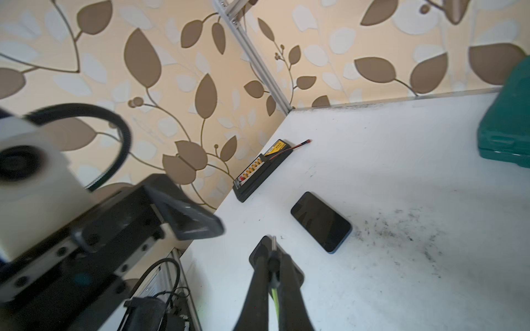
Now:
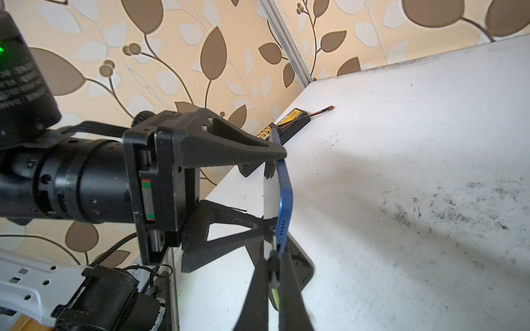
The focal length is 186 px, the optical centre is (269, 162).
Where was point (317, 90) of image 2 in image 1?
[296, 121]
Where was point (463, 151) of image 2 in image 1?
[394, 186]
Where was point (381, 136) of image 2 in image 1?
[345, 170]
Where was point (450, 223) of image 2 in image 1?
[384, 237]
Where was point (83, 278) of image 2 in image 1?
[125, 308]
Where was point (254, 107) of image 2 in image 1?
[243, 137]
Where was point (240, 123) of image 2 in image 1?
[231, 152]
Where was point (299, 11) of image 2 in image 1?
[277, 58]
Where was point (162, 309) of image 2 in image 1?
[187, 323]
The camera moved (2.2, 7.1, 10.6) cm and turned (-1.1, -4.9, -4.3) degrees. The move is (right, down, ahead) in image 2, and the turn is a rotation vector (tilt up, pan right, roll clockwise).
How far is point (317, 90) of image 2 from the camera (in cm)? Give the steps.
In image 1: (296, 121)
Lens distortion: small, but non-square pixels can throw off triangulation
Depth ≈ 65.3 cm
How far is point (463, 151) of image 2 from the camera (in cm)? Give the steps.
In image 1: (394, 186)
Lens distortion: small
Without the rotation = (394, 186) rotated by (1.1, 4.9, 4.3) degrees = (416, 194)
Shift in x = 416 - 463 = -47 px
Pixels from centre = 416 - 269 = 147 px
Depth = (focal length · move right - pixels from centre · move ahead) / shift = (186 · 2.2 - 147 · 10.6) / (-47) = (409.2 - 1558.2) / (-47) = -1149 / (-47) = 24.4 cm
